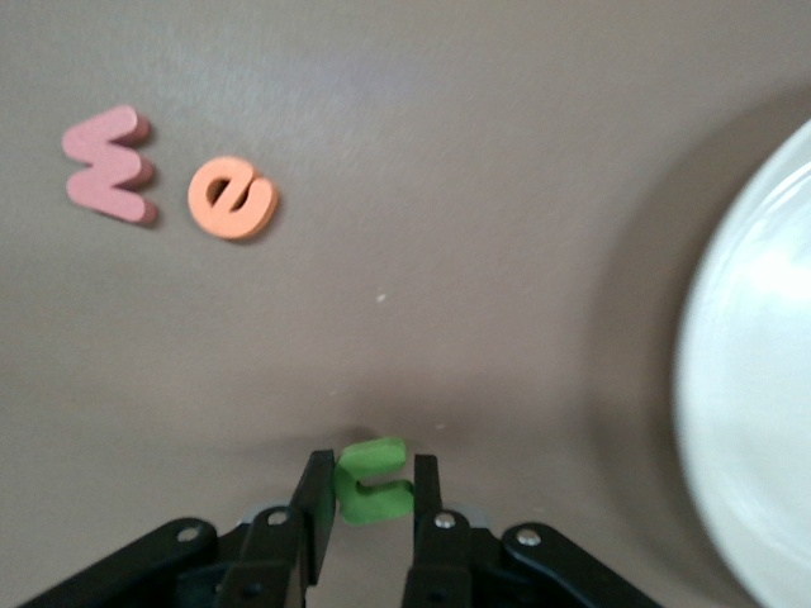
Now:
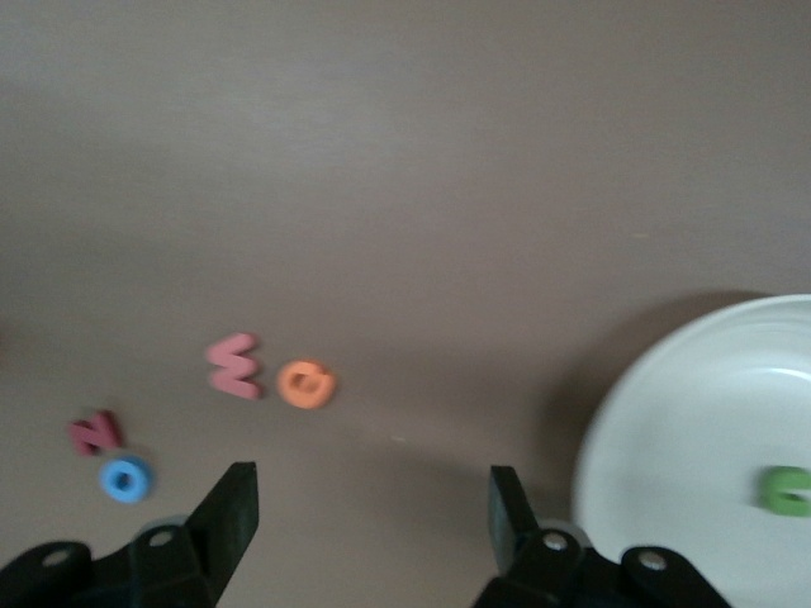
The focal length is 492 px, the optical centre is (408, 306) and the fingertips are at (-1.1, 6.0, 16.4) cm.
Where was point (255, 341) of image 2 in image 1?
[150, 126]
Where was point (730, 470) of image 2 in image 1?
out of view
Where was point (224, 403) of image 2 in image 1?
[92, 230]
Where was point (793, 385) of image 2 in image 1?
out of view
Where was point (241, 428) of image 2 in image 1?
[119, 275]
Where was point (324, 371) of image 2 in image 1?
[261, 175]
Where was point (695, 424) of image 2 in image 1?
out of view
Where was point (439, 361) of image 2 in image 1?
[445, 168]
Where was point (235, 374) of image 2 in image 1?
[113, 178]
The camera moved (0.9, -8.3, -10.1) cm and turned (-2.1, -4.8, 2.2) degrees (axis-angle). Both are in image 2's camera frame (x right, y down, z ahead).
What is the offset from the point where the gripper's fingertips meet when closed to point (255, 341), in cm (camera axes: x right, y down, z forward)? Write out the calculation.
Same point in image 1: (150, 126)
Lens distortion: small
Corrected for the turn = (150, 126) rotated by (2.1, 4.8, -2.2) degrees = (191, 122)
Parallax in y = 122 − 341 = -219 px
Pixels from centre = 122 − 306 = -184 px
Depth = (focal length × move down − pixels from centre × move ahead) ÷ parallax = (492 × (-8.3) − (-184) × (-10.1)) ÷ (-219) = (-4083.6 − 1858.4) ÷ (-219) = -5942 ÷ (-219) = 27.1 cm
Right of the camera = (x − centre x) × depth ÷ focal length = (255 − 408) × 27.1 ÷ 492 = -8.4 cm
Down from the camera = (y − centre y) × depth ÷ focal length = (341 − 306) × 27.1 ÷ 492 = 1.9 cm
Offset = (right, down, depth) − fingertips = (-8.4, 1.9, 27.1) − (-1.1, 6.0, 16.4) = (-7.3, -4.1, 10.7) cm
If I closed now, would that point be between the fingertips? no
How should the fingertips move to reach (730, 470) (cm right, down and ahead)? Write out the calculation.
Same point in image 1: out of view, so can't triangulate
Depth ≈ 24.9 cm
Right of the camera ≈ 16.5 cm
Down from the camera ≈ 8.4 cm
Offset = (right, down, depth) − fingertips = (16.5, 8.4, 24.9) − (-1.1, 6.0, 16.4) = (17.6, 2.4, 8.5) cm
If I closed now, would that point be between the fingertips? no
